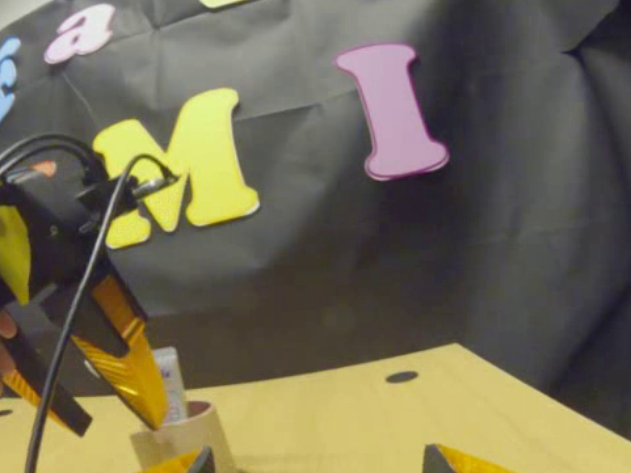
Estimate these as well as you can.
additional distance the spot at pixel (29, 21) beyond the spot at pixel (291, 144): 26.2 cm
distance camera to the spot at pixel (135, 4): 96.8 cm
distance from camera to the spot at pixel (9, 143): 97.3 cm
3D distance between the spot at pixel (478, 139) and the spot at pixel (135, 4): 103.1 cm
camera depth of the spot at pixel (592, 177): 64.1 cm
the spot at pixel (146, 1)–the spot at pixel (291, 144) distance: 74.3 cm
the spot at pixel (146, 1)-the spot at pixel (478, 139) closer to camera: The spot at pixel (478, 139)
